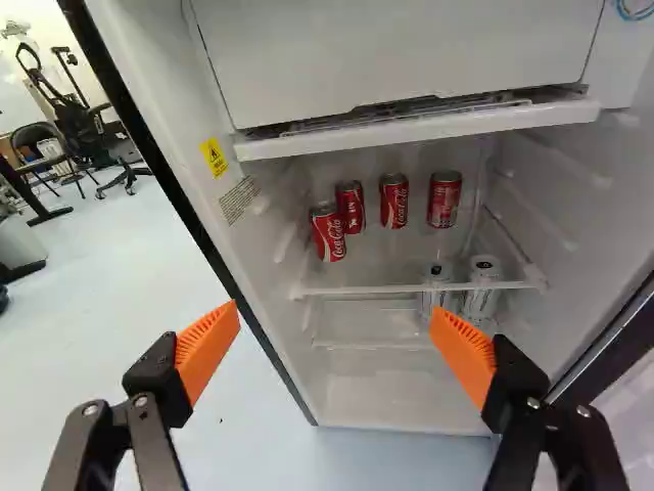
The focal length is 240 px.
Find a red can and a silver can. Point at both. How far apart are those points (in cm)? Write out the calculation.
Red can: at (393, 184), depth ~ 46.2 cm
Silver can: at (480, 304), depth ~ 44.4 cm
Difference across the image ~ 27.1 cm
Depth difference = 46.2 - 44.4 = 1.8 cm
Distance = sqrt(difference across the image**2 + depth difference**2) = sqrt(27.1**2 + 1.8**2) = 27.2 cm
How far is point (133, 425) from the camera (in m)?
0.092
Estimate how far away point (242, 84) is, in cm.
22.9
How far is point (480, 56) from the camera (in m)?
0.202
